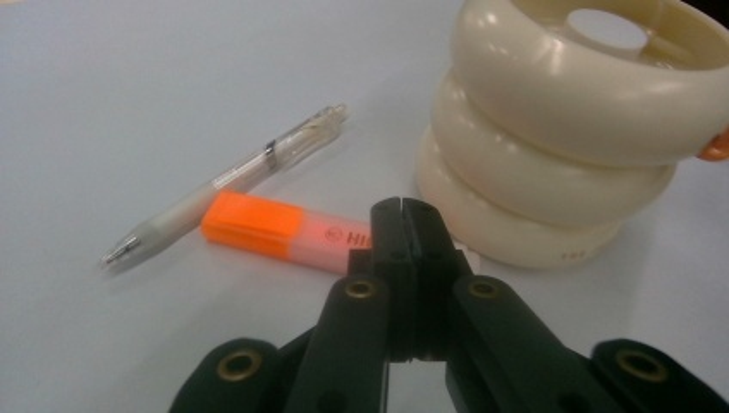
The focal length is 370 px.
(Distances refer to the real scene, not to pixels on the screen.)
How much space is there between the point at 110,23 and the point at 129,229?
193mm

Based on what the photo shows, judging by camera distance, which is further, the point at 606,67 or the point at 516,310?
the point at 606,67

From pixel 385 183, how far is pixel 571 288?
10.4 centimetres

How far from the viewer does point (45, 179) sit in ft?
0.586

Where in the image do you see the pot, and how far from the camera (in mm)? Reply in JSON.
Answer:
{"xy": [557, 136], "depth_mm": 120}

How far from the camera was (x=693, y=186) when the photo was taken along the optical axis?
233 mm

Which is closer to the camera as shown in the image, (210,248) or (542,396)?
(542,396)

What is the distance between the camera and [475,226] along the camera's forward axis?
0.536ft

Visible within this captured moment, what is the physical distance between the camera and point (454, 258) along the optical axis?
0.078m

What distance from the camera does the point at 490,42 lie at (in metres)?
0.122

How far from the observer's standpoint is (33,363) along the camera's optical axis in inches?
5.13

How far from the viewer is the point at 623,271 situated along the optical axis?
0.606 feet

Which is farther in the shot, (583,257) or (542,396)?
(583,257)

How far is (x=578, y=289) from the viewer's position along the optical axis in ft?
0.574

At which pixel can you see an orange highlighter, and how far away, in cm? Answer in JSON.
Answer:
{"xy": [287, 229], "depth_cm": 16.0}

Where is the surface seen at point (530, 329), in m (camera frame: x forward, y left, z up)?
(0.060, -0.027, -0.020)

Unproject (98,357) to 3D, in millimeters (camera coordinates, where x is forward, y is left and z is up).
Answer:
(134, 96, -54)

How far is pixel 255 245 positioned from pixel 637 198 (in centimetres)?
15.1

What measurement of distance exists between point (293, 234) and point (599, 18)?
13.8 centimetres

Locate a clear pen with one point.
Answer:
[227,181]
